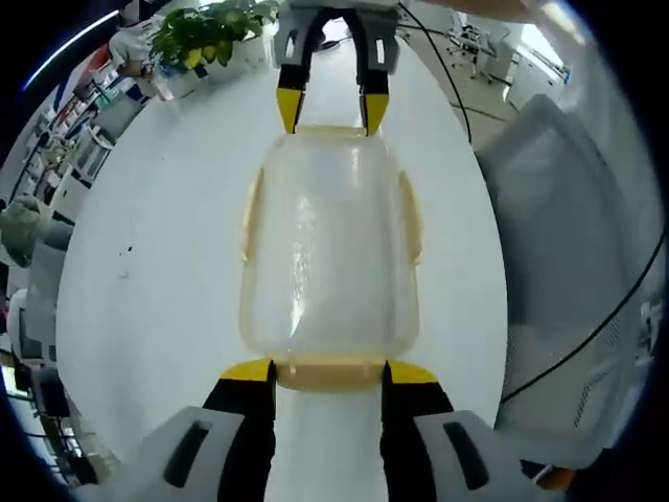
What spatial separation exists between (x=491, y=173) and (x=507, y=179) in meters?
0.034

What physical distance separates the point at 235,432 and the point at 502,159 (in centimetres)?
37.0

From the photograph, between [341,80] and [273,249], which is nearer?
[273,249]

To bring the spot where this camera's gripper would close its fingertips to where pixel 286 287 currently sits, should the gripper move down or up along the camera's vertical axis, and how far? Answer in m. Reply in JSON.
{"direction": "up", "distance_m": 0.028}

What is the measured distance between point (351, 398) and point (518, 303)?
0.755ft

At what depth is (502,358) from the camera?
0.182 meters

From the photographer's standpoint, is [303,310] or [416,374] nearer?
[416,374]

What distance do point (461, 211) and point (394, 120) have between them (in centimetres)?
19.0

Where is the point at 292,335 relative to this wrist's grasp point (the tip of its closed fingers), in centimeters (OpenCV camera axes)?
(-2.8, 0.9, 3.7)

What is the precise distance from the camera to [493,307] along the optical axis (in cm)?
20.2

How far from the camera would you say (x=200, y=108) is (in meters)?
0.418

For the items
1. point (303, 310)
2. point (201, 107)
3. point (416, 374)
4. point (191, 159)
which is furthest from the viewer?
point (201, 107)

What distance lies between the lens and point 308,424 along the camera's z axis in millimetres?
185

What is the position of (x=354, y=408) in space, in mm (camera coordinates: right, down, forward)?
(23, 152, 187)

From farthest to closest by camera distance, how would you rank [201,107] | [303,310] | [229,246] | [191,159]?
[201,107] > [191,159] > [229,246] > [303,310]

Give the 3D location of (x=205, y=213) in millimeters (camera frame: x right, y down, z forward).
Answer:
(-186, -65, 283)

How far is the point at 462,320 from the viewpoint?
0.667ft

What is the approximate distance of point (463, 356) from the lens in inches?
7.51

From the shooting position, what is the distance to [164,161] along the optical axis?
356mm

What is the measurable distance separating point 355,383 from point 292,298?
8.7cm

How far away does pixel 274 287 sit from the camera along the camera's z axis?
0.175m

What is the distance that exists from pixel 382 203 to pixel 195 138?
1.418 feet

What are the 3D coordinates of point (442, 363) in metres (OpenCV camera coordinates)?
(0.115, 0.110, 0.192)

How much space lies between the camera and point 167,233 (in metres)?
0.283

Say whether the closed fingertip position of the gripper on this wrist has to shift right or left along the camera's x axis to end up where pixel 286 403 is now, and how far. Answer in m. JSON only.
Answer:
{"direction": "left", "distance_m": 0.045}

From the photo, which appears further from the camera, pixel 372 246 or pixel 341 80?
pixel 341 80

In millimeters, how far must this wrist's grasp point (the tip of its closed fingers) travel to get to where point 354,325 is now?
44
